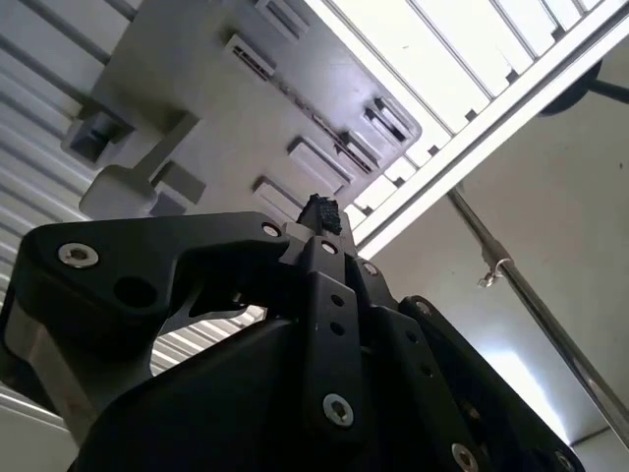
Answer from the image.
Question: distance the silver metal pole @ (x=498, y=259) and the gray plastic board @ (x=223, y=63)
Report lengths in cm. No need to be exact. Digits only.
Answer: 41

